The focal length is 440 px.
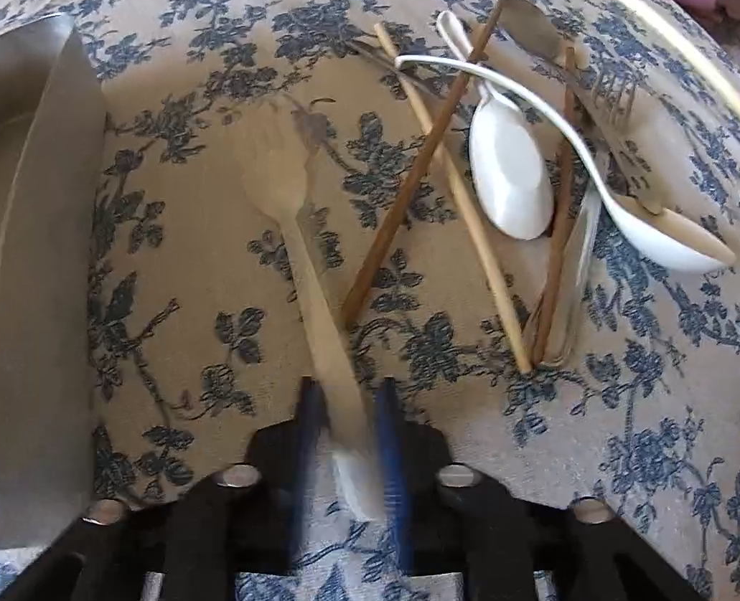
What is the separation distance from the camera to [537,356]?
5.50 inches

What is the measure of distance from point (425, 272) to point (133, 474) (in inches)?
4.63

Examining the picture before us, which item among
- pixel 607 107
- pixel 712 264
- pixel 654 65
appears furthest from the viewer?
pixel 654 65

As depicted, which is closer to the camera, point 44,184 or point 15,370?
point 15,370

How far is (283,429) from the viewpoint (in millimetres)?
97

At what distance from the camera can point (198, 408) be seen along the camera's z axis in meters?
0.13

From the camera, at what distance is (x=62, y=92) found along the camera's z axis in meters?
0.12

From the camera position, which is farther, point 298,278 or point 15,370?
point 298,278

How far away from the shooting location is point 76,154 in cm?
13.2

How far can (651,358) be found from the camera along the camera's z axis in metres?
0.15

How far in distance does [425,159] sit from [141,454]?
0.15m

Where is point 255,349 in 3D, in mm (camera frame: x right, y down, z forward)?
(-36, 16, 135)

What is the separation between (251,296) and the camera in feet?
0.47

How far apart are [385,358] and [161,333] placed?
74mm

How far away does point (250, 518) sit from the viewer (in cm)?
7.2

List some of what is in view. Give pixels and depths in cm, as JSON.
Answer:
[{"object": "cream plastic fork", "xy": [321, 320], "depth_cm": 13.6}]

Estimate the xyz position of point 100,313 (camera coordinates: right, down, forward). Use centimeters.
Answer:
(-9.4, 0.6, 13.4)

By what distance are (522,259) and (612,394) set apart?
6.0 centimetres
